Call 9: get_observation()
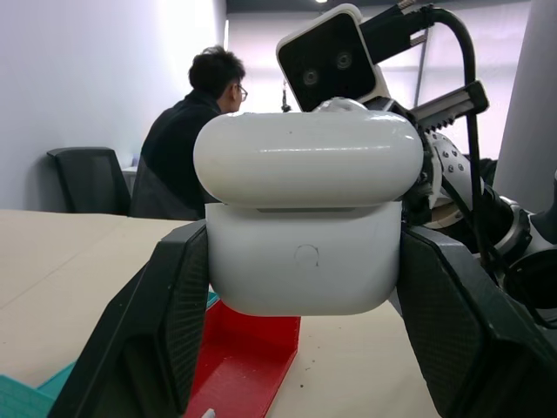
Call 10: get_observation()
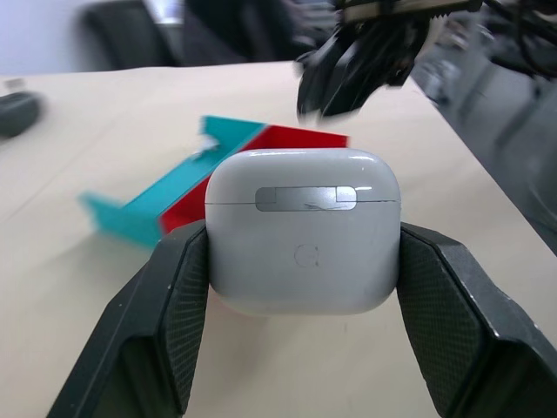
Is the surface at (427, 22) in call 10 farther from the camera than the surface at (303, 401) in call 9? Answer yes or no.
No.

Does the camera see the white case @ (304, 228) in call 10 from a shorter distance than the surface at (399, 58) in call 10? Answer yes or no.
Yes.

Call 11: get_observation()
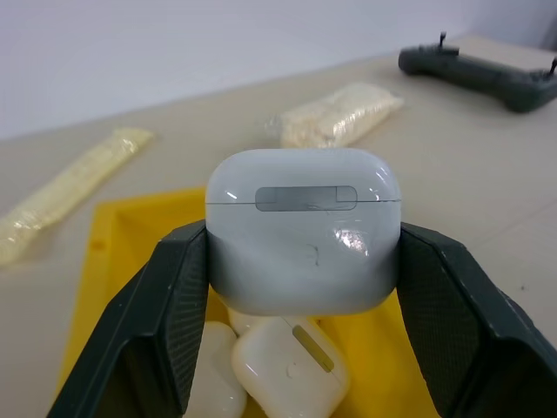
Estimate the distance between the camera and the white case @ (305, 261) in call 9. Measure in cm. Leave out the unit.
8.5

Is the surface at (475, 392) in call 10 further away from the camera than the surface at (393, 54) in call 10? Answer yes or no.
No.

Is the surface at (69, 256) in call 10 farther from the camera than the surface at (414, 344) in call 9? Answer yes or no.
Yes.

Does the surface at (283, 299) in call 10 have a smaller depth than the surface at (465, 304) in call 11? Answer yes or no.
No.

